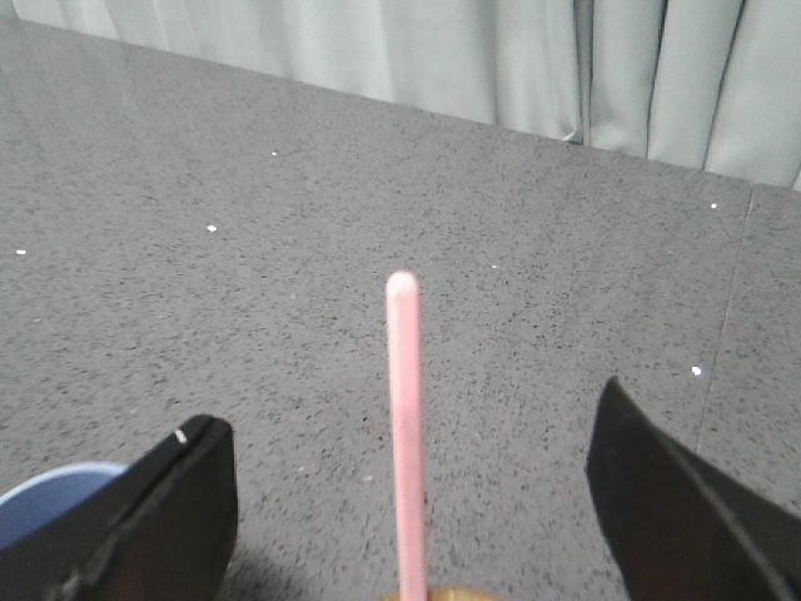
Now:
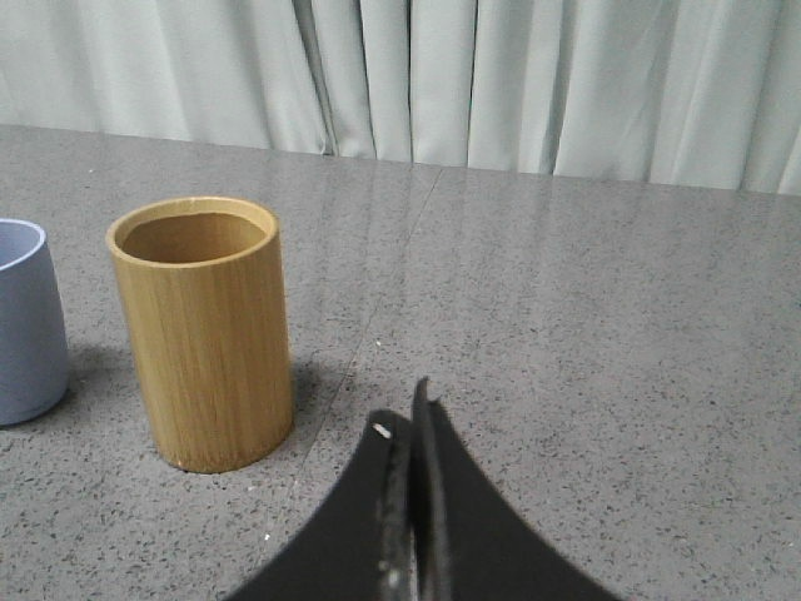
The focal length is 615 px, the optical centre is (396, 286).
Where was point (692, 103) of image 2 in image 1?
out of view
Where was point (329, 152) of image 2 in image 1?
[579, 139]
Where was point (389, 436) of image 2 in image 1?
on the gripper
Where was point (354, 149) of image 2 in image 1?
[615, 140]
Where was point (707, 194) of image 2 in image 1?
out of view
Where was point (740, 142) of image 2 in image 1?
out of view
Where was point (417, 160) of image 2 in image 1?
[712, 169]
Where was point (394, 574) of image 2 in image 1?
on the gripper
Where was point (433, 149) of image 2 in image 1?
[744, 158]
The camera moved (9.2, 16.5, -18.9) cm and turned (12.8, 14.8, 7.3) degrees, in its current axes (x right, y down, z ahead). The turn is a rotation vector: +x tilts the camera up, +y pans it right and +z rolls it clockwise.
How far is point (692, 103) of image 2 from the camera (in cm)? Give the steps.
Same point in image 1: out of view, so can't triangulate
Estimated depth ≈ 69.4 cm
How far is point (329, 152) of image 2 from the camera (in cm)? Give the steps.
Same point in image 1: (579, 139)
Lens distortion: small
Corrected for the turn = (579, 139) rotated by (-12.8, -14.8, -7.3) degrees = (402, 272)
Parallax in y = 272 − 152 = 120 px
Pixels from centre = 272 − 286 = -14 px
Depth = (focal length × move down − pixels from centre × move ahead) ÷ parallax = (615 × 16.5 − (-14) × (-18.9)) ÷ 120 = (10147.5 − 264.6) ÷ 120 = 9882.9 ÷ 120 = 82.4 cm
